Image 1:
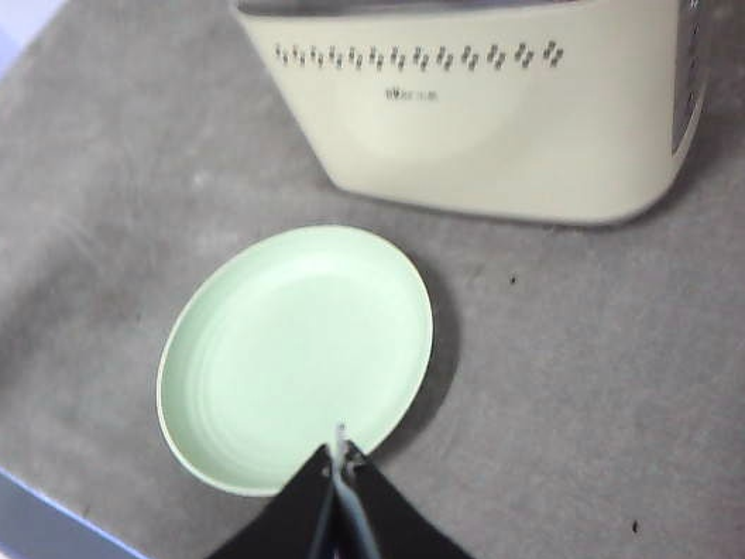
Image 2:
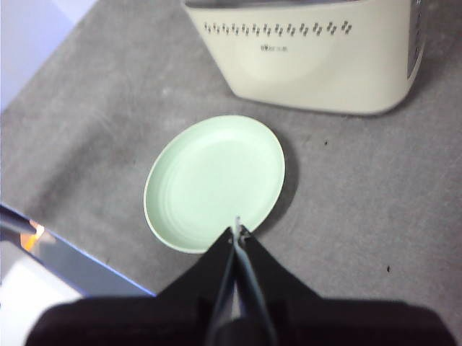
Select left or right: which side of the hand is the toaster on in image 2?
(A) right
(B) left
A

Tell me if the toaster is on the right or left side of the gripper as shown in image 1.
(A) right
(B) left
A

